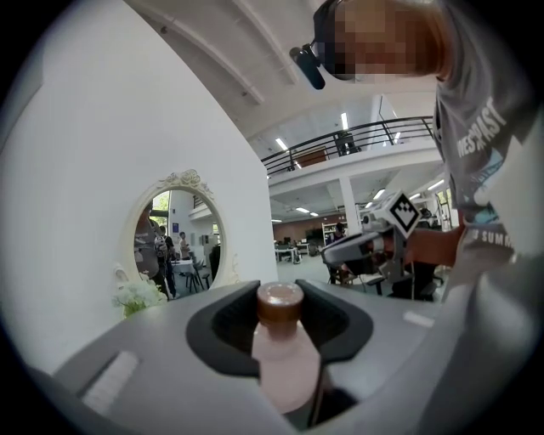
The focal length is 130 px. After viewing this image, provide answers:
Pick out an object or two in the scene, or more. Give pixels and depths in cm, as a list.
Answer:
- brown cap [280, 302]: 8.8 cm

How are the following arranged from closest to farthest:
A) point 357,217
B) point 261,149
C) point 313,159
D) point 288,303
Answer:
1. point 288,303
2. point 357,217
3. point 313,159
4. point 261,149

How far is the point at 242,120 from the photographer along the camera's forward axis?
402.1 cm

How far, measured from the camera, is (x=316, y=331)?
0.078 metres

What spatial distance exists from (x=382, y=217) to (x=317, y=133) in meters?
5.688

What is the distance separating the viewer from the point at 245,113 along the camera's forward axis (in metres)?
3.788

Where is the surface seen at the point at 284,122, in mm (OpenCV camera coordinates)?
(368, -3488, 4041)

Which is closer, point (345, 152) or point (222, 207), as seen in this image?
point (222, 207)

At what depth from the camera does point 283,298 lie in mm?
91

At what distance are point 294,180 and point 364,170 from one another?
1703 millimetres

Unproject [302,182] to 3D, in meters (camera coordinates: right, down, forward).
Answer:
(0.708, -0.917, 3.145)

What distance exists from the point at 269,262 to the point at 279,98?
4.840 m

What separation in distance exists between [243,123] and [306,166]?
320.3 centimetres

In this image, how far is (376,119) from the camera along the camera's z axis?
10.223 feet

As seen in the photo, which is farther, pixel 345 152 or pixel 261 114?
pixel 261 114

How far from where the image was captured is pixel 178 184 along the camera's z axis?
516 millimetres

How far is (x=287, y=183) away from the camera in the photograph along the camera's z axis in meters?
3.345

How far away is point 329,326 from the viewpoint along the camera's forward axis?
0.067 m
